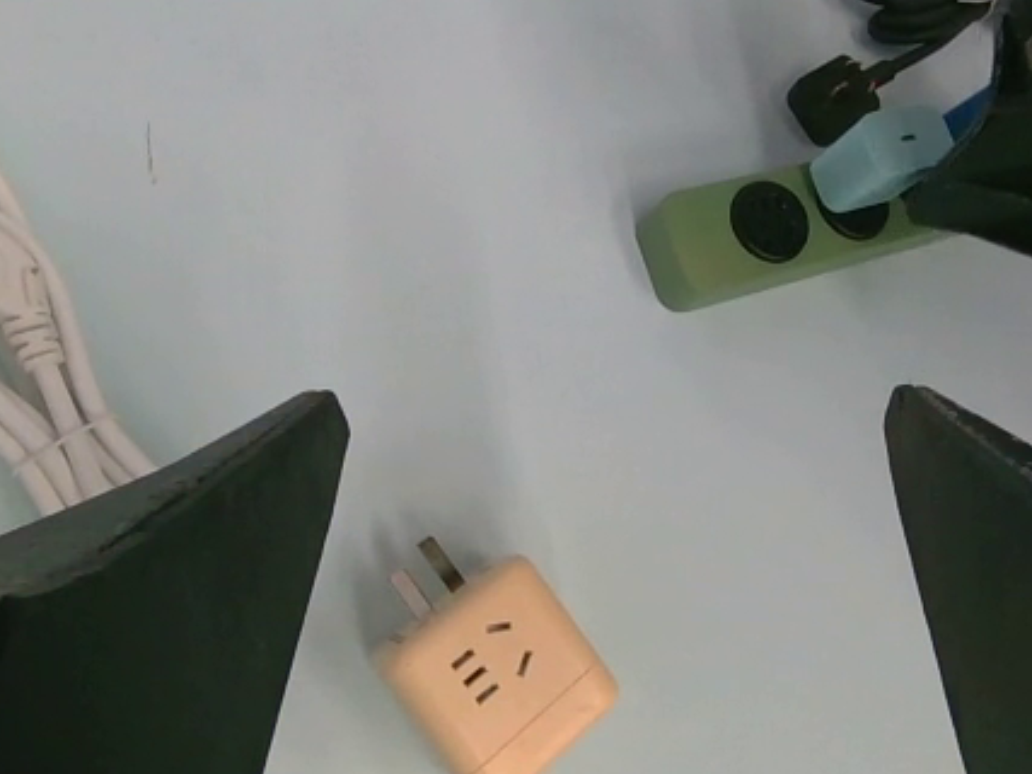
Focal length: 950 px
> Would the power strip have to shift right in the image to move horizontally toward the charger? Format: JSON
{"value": "yes"}
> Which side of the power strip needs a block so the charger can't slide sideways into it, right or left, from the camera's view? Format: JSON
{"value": "right"}
